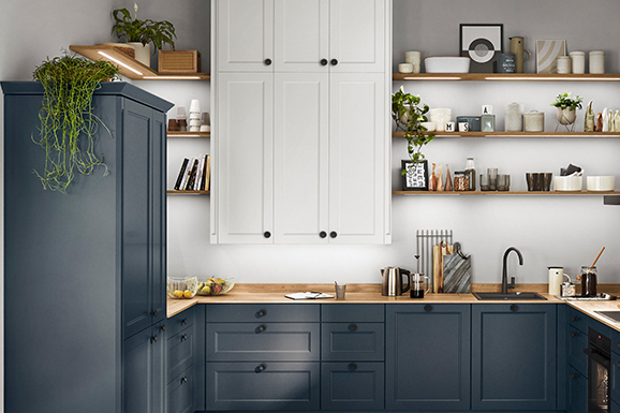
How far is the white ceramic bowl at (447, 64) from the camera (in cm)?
558.2
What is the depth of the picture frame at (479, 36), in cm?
571.1
